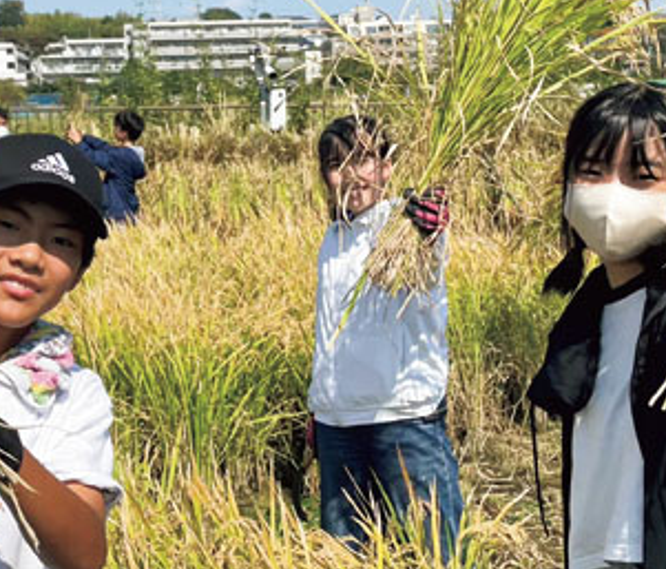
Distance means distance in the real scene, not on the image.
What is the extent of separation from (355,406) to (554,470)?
1624mm

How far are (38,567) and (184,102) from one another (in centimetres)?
1304

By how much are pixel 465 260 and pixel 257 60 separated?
19.5 feet

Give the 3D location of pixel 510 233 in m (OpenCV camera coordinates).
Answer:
(1.06, -0.31, 6.15)

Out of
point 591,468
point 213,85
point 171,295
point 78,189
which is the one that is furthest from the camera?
point 213,85

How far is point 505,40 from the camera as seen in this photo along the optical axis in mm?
2582

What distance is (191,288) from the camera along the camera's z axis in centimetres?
490

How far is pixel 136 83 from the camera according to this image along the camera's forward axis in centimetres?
1460

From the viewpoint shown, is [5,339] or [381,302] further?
[381,302]

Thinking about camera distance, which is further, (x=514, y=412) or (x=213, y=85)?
(x=213, y=85)

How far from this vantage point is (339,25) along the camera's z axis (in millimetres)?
2925

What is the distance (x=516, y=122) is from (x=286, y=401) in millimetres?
2014

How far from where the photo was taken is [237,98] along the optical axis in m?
12.8

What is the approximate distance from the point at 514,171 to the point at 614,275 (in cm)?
192

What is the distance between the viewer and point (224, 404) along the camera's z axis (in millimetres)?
3929

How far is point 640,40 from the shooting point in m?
2.72

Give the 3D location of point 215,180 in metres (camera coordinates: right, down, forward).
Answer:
(-1.05, -0.93, 8.95)

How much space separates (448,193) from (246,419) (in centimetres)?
159

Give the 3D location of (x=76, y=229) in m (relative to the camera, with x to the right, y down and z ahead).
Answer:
(-0.35, -0.08, 1.36)

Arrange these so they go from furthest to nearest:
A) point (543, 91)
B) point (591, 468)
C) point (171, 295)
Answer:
point (171, 295)
point (543, 91)
point (591, 468)

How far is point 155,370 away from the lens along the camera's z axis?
12.9 feet

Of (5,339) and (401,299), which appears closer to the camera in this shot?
(5,339)

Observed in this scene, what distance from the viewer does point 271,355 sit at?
4273 mm
